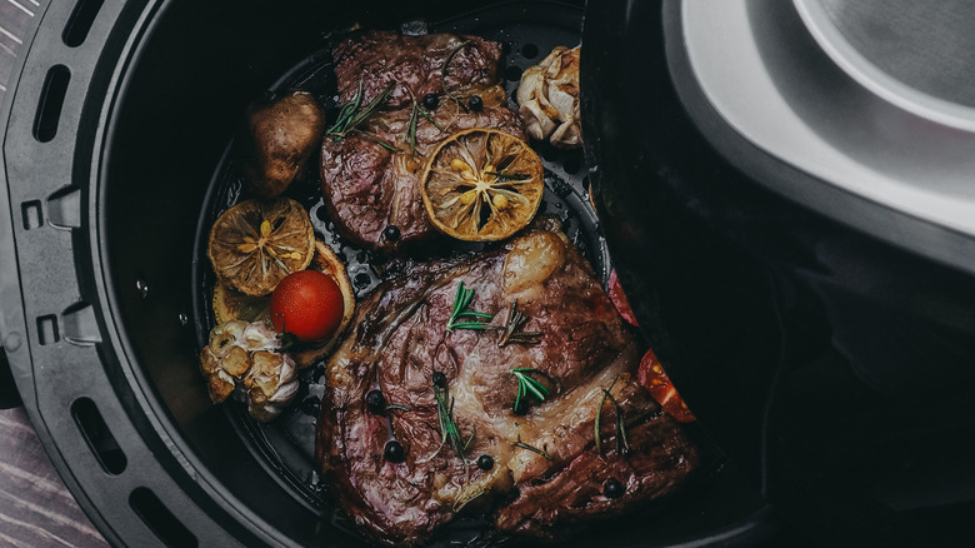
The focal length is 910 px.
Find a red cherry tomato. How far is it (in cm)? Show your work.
Location: (308, 305)
Edges: (271, 300), (344, 312)
Size in the image = √((344 − 271)² + (312 − 300)²) = 74 px
Physical size ≈ 3.0 cm
Depth = focal length × physical size ÷ size in the image = 910 × 3.0 ÷ 74 = 36.9 cm
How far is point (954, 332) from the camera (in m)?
0.204
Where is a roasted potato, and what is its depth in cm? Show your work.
Location: (280, 142)
Edges: (254, 194), (306, 91)
Size in the image = √((306 − 254)² + (194 − 91)²) = 115 px
Physical size ≈ 4.8 cm
Depth = focal length × physical size ÷ size in the image = 910 × 4.8 ÷ 115 = 38.0 cm
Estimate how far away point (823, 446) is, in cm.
22.2
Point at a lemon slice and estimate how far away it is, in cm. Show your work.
Location: (483, 185)
Edges: (424, 199), (544, 170)
Size in the image = √((544 − 424)² + (199 − 170)²) = 123 px
Physical size ≈ 5.1 cm
Depth = focal length × physical size ÷ size in the image = 910 × 5.1 ÷ 123 = 37.7 cm
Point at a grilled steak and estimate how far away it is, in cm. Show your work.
Location: (486, 400)
Edges: (321, 412), (644, 393)
Size in the image = √((644 − 321)² + (412 − 393)²) = 324 px
Physical size ≈ 12.8 cm
Depth = focal length × physical size ÷ size in the image = 910 × 12.8 ÷ 324 = 36.0 cm
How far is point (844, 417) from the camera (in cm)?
21.8
